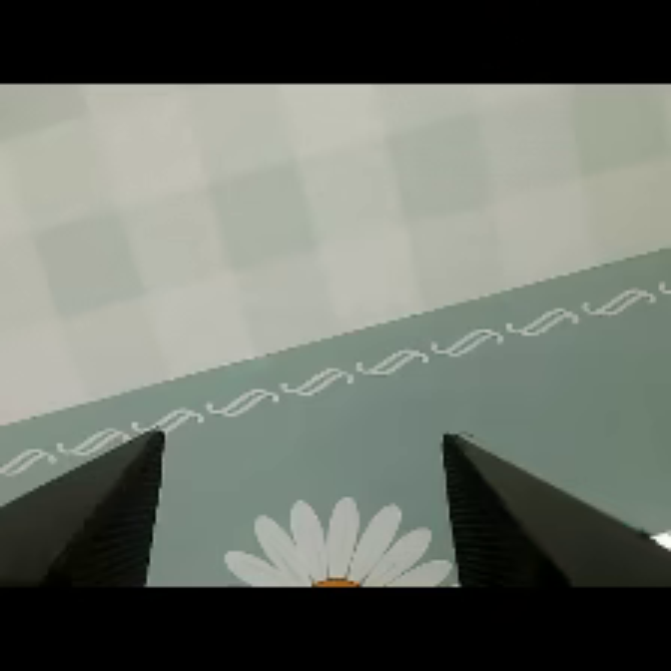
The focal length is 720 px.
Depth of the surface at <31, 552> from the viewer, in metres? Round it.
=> Estimated at 0.08 m.
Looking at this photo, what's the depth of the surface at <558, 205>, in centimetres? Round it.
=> Estimated at 31 cm.
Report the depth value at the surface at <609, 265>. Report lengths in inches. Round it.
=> I'd estimate 12 in.
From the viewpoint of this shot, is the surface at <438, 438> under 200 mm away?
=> no
